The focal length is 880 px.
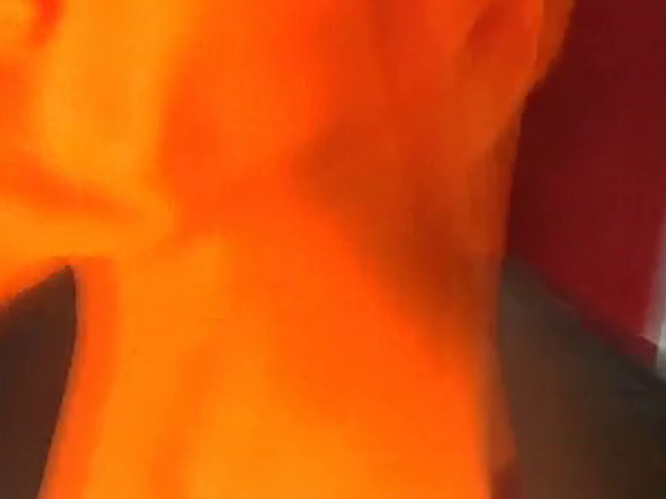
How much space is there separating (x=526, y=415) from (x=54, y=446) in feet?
0.238

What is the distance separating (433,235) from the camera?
17.6cm

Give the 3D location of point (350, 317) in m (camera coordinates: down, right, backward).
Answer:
(0.014, 0.004, -0.181)

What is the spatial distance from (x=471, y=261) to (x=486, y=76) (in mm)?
38

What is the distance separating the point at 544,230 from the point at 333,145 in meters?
0.071

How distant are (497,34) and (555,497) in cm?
9.6

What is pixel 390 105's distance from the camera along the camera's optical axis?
0.549 feet

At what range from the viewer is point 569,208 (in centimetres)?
21.4

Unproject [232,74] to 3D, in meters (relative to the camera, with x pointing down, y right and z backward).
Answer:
(-0.033, -0.019, -0.163)

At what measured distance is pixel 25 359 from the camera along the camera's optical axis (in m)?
0.123

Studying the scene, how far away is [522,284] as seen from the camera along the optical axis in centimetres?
13.3

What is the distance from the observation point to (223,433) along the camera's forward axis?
200mm

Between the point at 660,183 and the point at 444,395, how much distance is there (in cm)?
7.6

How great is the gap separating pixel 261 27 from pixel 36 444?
0.267 feet

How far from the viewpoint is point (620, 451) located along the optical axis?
3.53 inches

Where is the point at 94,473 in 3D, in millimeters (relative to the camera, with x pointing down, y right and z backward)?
(52, -56, -210)

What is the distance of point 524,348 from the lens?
12.9 centimetres

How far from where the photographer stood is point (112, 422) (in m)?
0.205
